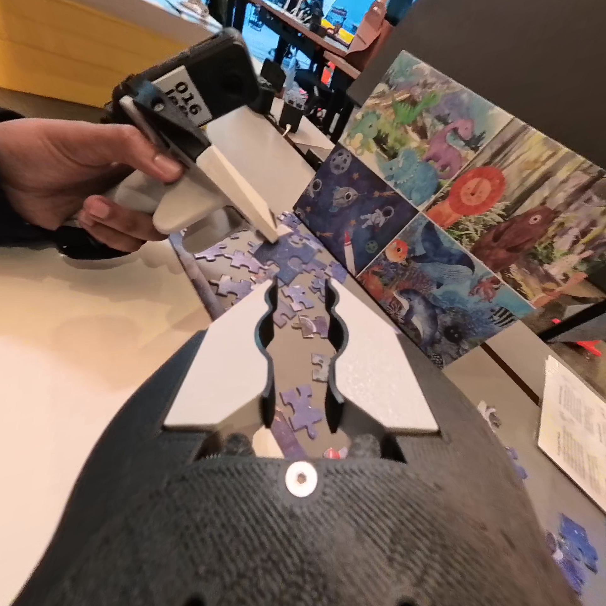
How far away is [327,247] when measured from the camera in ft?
1.200

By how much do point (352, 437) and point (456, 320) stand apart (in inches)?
10.32

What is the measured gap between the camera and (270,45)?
381.1cm

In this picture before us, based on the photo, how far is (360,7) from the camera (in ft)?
12.981

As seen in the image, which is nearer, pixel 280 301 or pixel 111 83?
pixel 280 301

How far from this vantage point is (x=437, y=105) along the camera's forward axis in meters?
0.279

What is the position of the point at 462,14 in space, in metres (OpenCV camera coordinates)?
(0.181, -0.328, 0.293)

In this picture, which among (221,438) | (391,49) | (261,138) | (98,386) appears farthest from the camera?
(261,138)

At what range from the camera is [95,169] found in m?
0.162

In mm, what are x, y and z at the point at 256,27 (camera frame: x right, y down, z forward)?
(-705, -4111, 3834)

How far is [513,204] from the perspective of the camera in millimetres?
251

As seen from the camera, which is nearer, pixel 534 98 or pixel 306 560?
pixel 306 560

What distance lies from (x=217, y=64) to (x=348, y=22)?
5674 millimetres

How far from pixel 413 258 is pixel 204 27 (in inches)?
14.45

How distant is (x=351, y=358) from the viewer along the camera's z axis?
0.270 feet

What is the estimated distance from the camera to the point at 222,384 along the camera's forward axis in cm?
7.3

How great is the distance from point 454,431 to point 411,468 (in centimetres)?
1.9

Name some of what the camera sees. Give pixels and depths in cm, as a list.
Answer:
- white printed sheet (577, 436): 31.7 cm
- white table (81, 344): 17.7 cm
- yellow box (65, 49): 30.3 cm
